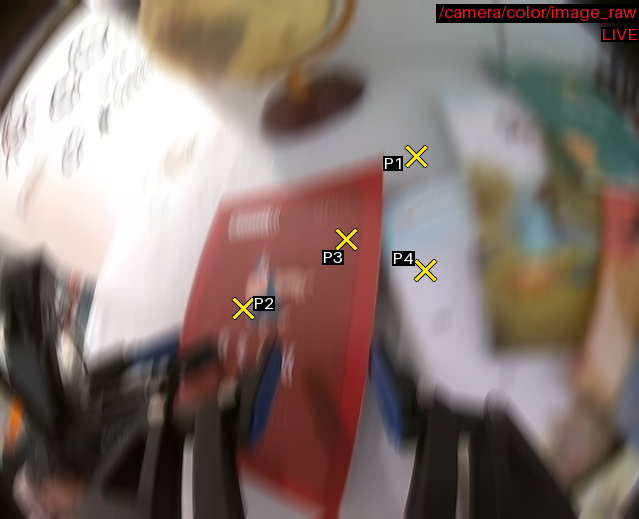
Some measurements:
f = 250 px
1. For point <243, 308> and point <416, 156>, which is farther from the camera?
I'd go with point <416, 156>.
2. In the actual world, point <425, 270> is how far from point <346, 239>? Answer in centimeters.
That's roughly 5 centimeters.
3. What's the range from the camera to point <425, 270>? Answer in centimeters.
It's roughly 14 centimeters from the lens.
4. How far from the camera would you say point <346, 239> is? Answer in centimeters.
It's about 14 centimeters away.
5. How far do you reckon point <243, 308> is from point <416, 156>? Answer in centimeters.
Close to 18 centimeters.
